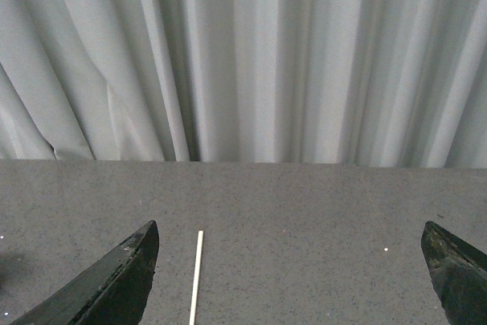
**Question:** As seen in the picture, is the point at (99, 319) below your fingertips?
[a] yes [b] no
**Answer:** a

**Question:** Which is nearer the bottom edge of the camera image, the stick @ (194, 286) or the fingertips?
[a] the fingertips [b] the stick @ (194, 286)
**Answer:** b

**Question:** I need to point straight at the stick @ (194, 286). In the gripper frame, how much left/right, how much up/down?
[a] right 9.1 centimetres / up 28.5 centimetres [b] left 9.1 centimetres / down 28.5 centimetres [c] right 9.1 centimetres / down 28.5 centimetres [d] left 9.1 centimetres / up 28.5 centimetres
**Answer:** b

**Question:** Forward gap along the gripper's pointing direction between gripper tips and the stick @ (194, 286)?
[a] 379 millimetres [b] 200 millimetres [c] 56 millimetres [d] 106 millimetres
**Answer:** b

